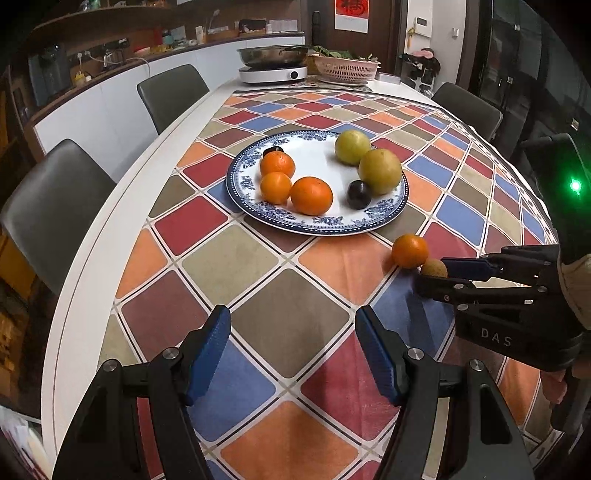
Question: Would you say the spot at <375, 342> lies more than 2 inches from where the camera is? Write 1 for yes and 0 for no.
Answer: 1

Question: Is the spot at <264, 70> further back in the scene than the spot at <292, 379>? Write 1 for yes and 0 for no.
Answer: 1

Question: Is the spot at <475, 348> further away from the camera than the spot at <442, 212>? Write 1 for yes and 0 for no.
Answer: 0

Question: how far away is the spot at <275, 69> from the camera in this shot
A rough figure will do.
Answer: around 22 inches

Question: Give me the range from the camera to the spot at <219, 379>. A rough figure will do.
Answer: around 5 inches

